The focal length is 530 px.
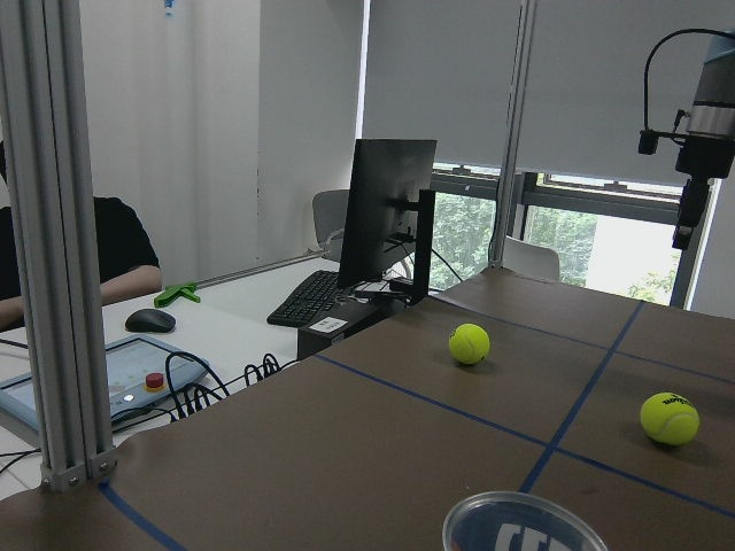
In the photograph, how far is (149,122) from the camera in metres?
2.57

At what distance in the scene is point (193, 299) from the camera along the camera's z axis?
1.39 metres

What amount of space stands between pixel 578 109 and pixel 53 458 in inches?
97.72

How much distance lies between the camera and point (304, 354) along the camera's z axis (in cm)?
108.7

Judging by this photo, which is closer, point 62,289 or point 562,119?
point 62,289

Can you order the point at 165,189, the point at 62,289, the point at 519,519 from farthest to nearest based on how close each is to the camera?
1. the point at 165,189
2. the point at 62,289
3. the point at 519,519

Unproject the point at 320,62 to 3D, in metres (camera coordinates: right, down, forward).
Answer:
(-0.228, -1.055, 2.613)

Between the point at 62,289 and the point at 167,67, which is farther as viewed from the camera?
the point at 167,67

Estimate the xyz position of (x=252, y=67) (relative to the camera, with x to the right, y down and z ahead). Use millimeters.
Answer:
(-498, -909, 2301)

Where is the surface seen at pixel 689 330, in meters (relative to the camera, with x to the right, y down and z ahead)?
(0.693, 0.113, 1.144)

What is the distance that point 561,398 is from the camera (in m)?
0.81

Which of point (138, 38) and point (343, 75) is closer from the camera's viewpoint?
point (138, 38)

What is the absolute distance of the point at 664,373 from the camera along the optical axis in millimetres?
919

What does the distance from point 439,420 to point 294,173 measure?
206.8 cm

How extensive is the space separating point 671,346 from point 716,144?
486mm

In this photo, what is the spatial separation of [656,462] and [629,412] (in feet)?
0.40

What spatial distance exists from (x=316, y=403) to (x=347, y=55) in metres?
2.42

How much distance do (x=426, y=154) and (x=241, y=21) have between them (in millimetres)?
1339

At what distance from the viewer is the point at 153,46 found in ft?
8.08

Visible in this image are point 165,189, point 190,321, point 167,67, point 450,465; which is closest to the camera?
point 450,465

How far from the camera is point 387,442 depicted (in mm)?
669

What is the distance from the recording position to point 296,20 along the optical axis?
2.42 m

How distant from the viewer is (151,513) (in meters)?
0.53
